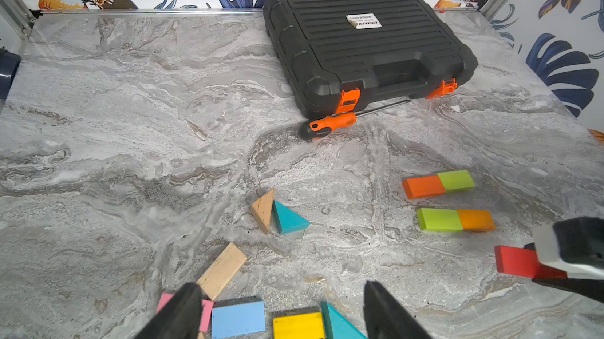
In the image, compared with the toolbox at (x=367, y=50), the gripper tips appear lower.
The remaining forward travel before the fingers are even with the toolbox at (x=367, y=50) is 42 centimeters.
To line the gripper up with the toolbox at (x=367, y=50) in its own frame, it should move 15 centimeters to the right and 5 centimeters up.
